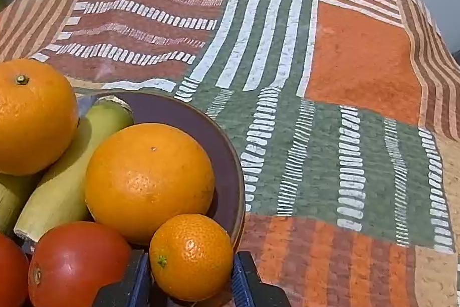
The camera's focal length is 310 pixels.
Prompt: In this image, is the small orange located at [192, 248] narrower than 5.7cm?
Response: Yes.

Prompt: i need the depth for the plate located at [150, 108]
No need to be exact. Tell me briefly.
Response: The distance between the lens and the plate located at [150, 108] is 22cm.

